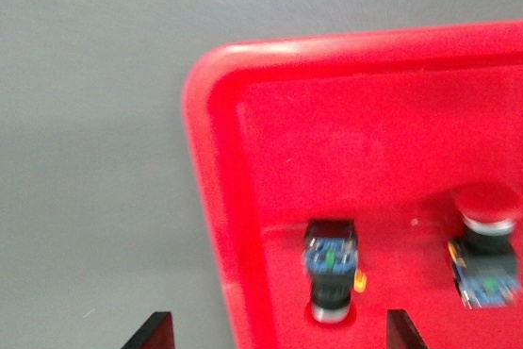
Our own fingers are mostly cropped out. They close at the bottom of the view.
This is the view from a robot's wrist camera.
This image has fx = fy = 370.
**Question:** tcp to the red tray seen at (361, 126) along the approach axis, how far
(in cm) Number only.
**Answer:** 6.7

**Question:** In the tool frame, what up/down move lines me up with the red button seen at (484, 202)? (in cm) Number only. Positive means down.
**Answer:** -5.3

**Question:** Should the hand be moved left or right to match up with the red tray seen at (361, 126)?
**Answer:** right

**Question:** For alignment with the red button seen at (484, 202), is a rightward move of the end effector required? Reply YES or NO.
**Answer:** YES

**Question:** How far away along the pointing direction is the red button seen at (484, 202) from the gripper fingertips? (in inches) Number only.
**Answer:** 2.5

